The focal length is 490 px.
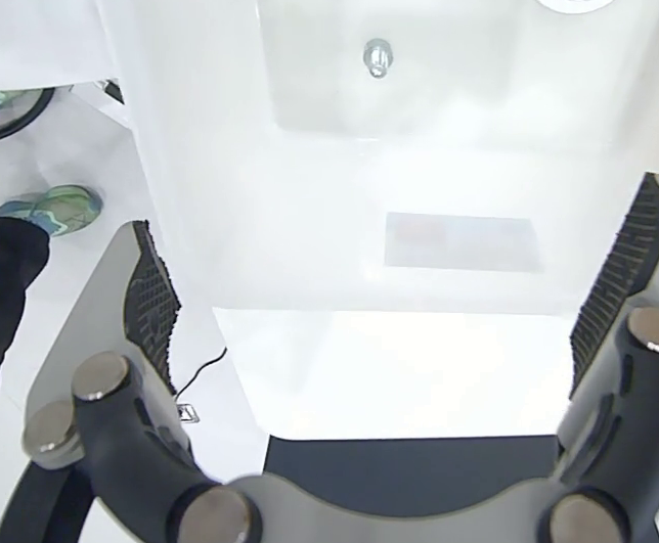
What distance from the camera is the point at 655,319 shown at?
0.246 feet

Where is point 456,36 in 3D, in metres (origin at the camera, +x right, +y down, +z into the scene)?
(0.051, -0.099, 0.192)

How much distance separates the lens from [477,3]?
182 mm

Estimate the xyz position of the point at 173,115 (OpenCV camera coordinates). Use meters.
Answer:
(-0.045, -0.044, 0.142)

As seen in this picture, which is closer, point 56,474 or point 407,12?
point 56,474

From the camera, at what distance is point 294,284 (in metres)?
0.18

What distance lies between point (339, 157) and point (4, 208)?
122.4 centimetres

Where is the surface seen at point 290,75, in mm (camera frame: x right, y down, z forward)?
(-20, -87, 214)

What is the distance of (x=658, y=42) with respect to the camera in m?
0.18

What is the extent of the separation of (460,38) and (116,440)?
0.19 metres

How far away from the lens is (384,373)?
37.6 cm

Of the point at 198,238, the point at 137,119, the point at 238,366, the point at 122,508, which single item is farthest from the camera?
the point at 238,366

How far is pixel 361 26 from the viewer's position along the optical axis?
195mm

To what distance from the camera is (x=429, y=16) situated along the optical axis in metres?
0.19

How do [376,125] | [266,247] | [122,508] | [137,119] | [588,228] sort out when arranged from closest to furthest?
[122,508]
[137,119]
[266,247]
[376,125]
[588,228]

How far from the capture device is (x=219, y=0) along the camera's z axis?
0.19 m

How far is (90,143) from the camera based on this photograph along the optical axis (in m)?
1.12

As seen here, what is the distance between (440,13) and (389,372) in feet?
0.85

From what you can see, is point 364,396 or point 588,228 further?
point 364,396

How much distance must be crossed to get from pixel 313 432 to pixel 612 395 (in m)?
0.39

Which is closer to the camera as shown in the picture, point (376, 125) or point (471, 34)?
point (471, 34)

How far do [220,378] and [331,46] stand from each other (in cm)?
169.9
